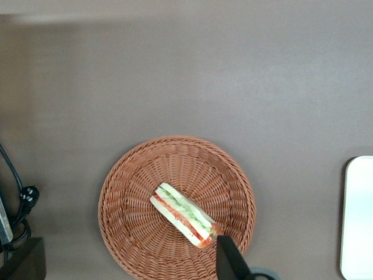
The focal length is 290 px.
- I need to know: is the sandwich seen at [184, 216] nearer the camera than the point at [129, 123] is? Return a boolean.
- True
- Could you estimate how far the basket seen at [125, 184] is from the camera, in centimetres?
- It's 57.5 centimetres away.
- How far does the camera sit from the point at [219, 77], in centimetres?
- Roughly 59.1 centimetres.
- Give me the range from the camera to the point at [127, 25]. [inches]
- About 22.7 inches from the camera.
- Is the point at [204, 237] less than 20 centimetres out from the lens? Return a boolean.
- False
